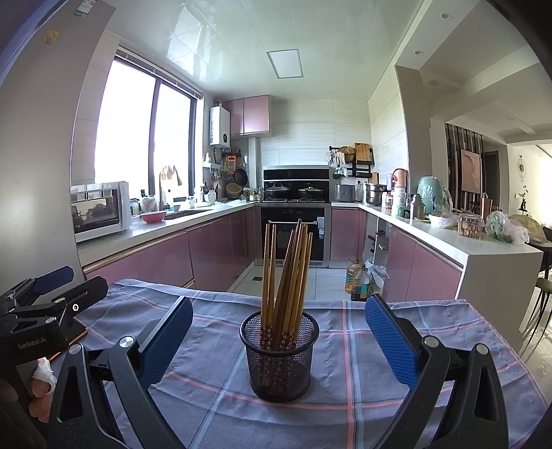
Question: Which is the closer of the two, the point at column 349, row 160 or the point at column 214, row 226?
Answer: point at column 214, row 226

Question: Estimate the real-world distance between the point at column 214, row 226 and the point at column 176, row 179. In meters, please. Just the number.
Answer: 0.49

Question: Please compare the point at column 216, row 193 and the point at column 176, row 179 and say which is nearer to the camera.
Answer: point at column 176, row 179

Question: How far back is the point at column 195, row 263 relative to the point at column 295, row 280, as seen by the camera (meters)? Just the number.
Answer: 1.03

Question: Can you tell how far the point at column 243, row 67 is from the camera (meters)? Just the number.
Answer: 1.66

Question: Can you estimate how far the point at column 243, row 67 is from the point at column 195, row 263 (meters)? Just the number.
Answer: 2.00

